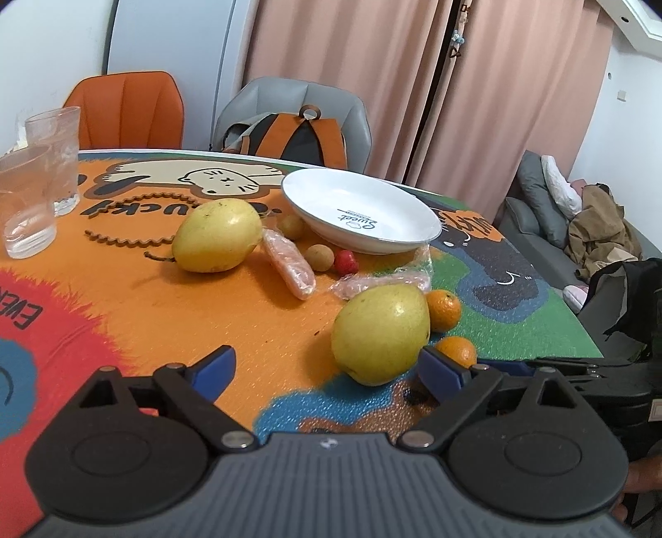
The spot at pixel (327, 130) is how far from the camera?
around 31.5 inches

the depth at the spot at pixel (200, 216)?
around 8.9 inches

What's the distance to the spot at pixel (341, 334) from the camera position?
around 7.3 inches

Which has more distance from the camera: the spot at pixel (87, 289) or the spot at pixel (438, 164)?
the spot at pixel (438, 164)

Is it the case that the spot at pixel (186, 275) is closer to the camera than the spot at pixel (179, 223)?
yep

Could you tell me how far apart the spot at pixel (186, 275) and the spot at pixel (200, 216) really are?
around 2.2 inches

